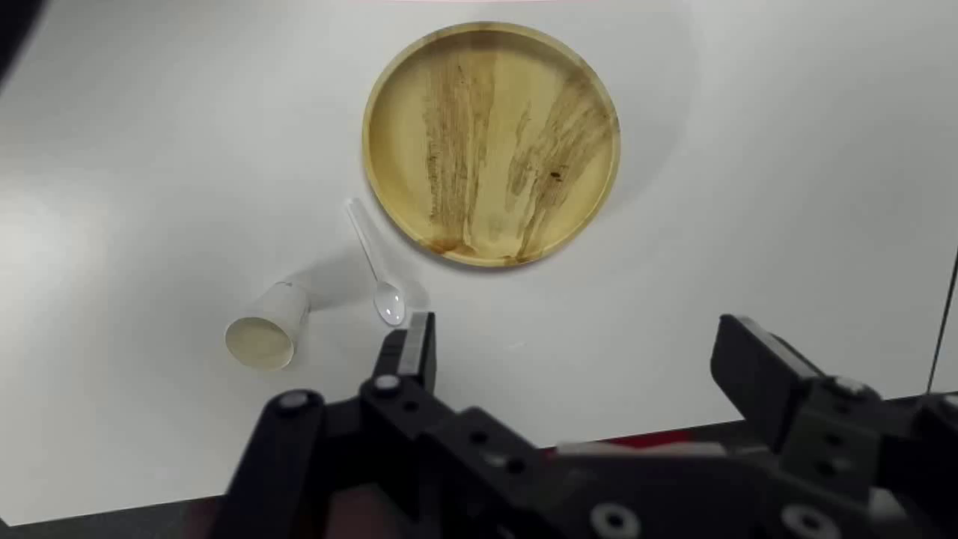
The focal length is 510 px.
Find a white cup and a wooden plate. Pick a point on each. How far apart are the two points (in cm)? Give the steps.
White cup: at (269, 317), depth: about 56.3 cm
Wooden plate: at (492, 144), depth: about 53.2 cm
Gap across the image: about 30.5 cm
Depth gap = 56.3 - 53.2 = 3.1 cm
Distance = sqrt(gap across the image^2 + depth gap^2) = sqrt(30.5^2 + 3.1^2) = 30.7 cm
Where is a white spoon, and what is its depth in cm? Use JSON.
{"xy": [378, 266], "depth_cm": 63.9}
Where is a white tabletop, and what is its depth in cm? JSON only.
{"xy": [786, 172], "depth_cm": 56.7}
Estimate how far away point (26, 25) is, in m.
0.520
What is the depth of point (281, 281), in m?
0.653
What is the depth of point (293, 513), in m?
0.078
